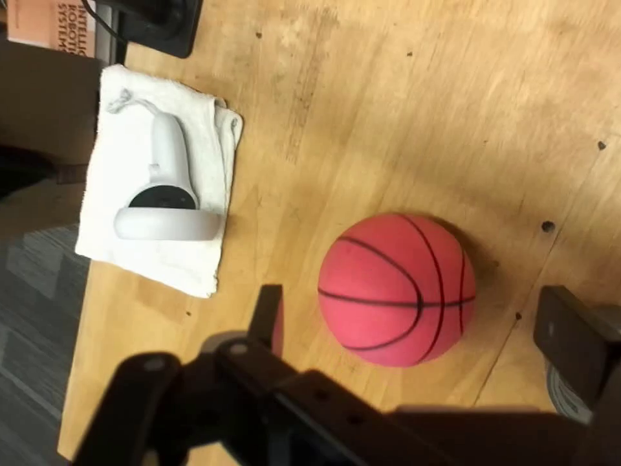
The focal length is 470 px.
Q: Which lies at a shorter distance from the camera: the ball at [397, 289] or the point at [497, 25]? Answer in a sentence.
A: Looking at the ball at [397, 289] and the point at [497, 25], the camera sits closer to the ball at [397, 289].
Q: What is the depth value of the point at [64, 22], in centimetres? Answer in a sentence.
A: The estimated depth of the point at [64, 22] from the camera is 97.3 centimetres.
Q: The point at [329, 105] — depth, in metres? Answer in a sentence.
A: Relative to the camera, the point at [329, 105] sits at a depth of 0.423 metres.
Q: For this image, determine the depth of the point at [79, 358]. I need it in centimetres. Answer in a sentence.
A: The z-distance from the camera to the point at [79, 358] is 60.9 centimetres.
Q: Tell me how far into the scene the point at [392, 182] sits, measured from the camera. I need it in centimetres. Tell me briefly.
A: The point at [392, 182] is at a depth of 41.2 centimetres.
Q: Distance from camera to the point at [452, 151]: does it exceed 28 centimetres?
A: yes
